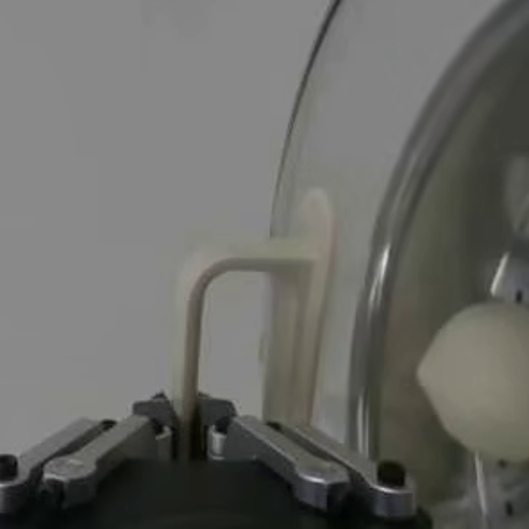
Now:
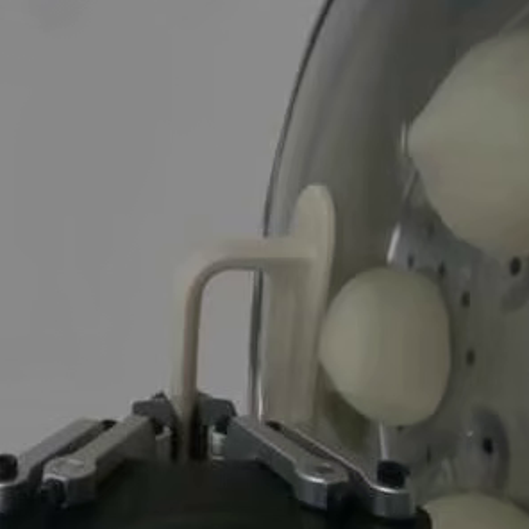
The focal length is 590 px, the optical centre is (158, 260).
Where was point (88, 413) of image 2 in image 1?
hidden
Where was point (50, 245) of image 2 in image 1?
[141, 268]
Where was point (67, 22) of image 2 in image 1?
[168, 57]
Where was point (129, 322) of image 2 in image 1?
[212, 346]
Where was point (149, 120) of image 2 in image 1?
[241, 152]
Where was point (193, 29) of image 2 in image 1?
[288, 66]
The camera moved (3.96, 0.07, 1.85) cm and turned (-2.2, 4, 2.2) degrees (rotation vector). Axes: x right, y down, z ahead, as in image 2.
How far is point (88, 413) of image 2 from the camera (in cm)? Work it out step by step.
Match in image 1: hidden, so can't triangulate
Depth ≈ 54.4 cm
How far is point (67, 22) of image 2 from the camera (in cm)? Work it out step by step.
Match in image 1: (168, 57)
Lens distortion: small
Corrected for the turn = (168, 57) rotated by (2.2, -4, -2.2) degrees = (118, 31)
Parallax in x = 118 − 67 = 51 px
Pixels from centre = 118 − 158 = -40 px
Depth = (focal length × move right − pixels from centre × move ahead) / parallax = (590 × 3.96 − (-40) × 1.85) / 51 = (2336.4 − (-74)) / 51 = 2410.4 / 51 = 47.3 cm
